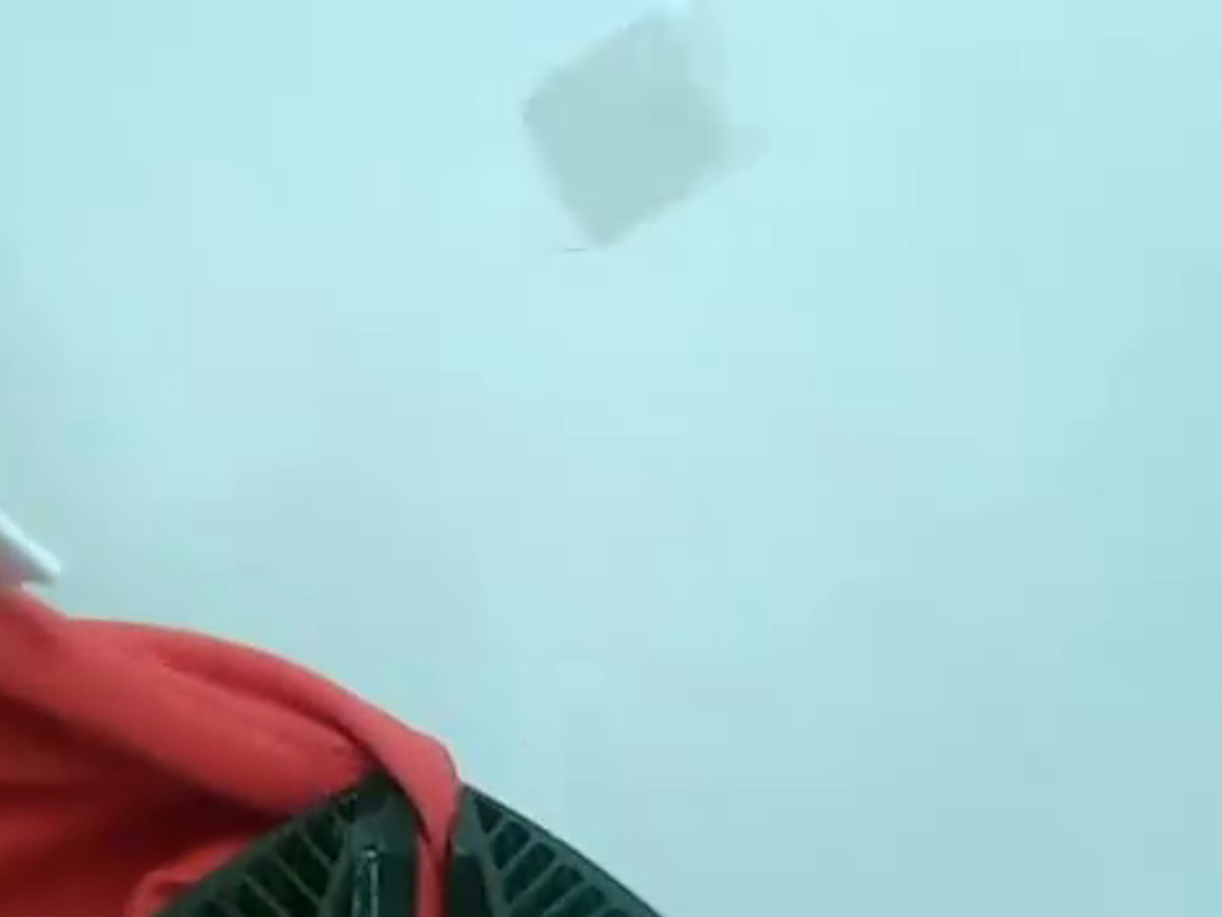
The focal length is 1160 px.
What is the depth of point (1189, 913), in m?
0.432
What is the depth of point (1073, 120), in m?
0.397
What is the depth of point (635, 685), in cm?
45.2
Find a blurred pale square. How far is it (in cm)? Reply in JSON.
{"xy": [640, 117], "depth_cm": 42.3}
